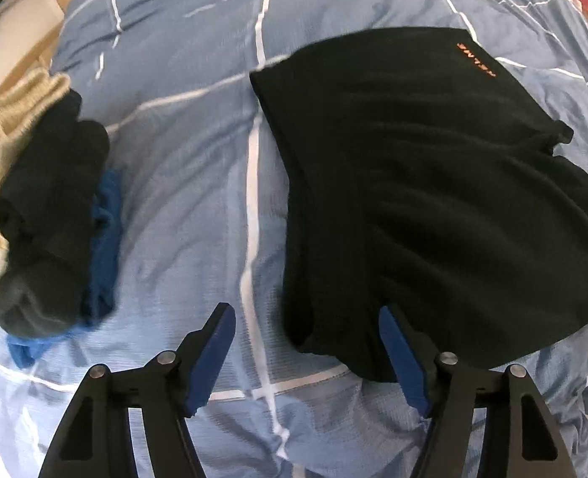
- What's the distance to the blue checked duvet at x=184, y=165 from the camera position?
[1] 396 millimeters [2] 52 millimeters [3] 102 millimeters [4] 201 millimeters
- 4
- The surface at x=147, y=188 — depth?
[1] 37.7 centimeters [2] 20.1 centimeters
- 2
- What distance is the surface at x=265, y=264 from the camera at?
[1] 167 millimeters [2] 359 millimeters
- 1
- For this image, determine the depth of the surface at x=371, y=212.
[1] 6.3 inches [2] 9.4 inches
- 1
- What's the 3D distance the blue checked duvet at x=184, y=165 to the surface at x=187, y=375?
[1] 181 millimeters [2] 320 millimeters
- 1
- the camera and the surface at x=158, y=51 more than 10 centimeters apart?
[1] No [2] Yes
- 2
